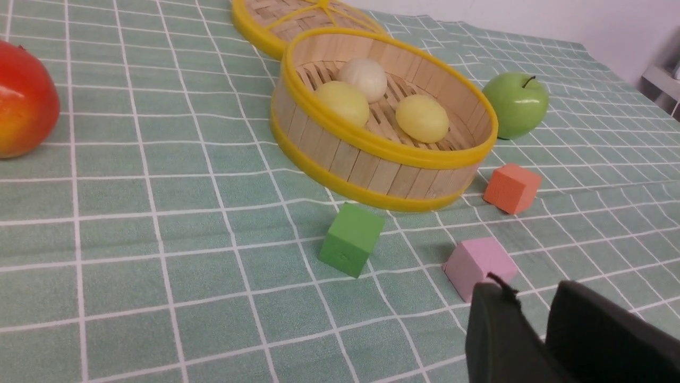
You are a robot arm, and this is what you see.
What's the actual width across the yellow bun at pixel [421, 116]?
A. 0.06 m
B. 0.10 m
A.

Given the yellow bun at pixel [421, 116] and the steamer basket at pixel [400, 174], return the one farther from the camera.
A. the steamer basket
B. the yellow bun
B.

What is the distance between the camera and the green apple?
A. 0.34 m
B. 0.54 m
B.

